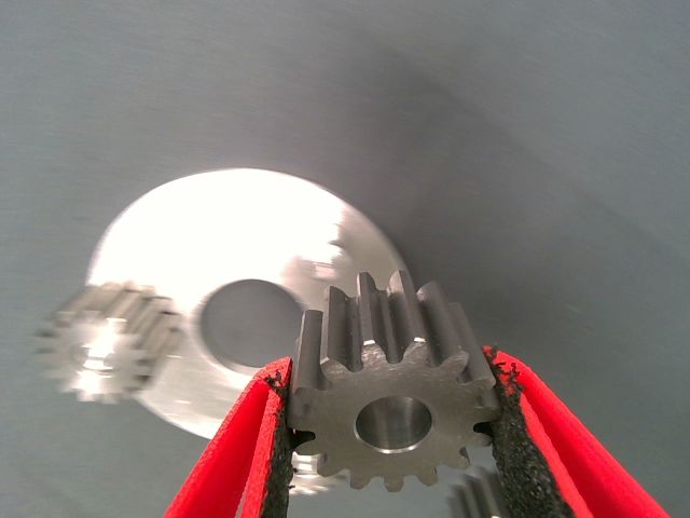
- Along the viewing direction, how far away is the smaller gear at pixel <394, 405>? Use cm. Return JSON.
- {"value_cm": 8.6}
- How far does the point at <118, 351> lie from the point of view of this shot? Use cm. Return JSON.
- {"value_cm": 14.9}
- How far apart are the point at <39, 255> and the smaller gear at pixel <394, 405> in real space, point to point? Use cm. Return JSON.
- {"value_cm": 16.3}
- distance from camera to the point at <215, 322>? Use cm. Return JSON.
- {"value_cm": 18.2}
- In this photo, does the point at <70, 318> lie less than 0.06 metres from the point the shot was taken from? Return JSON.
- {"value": false}
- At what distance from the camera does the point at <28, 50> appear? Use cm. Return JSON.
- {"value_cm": 14.0}
